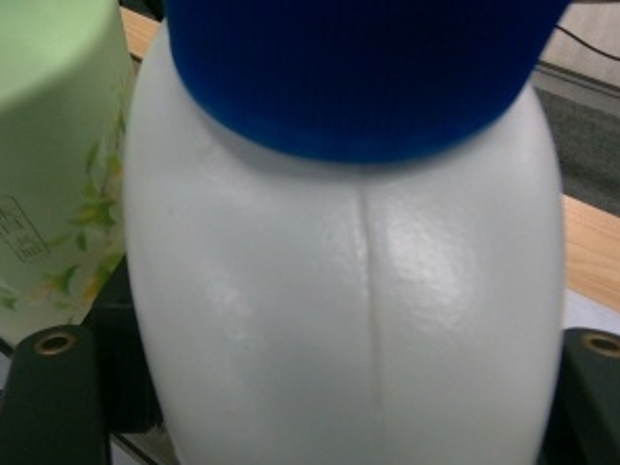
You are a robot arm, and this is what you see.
### Find the depth of point (610, 42).
1.538 metres

### Quick one: point (386, 208) or point (76, 149), which is farther out from the camera?
Point (76, 149)

### In this image, which is closer: point (614, 34) or point (277, 183)?
Point (277, 183)

### Let me know the depth of point (32, 103).
0.079 metres

### How far would I have to move to get from point (610, 42) to point (614, 34) in a straight line?
0.051 metres

### depth from camera for point (306, 200)
0.063 metres

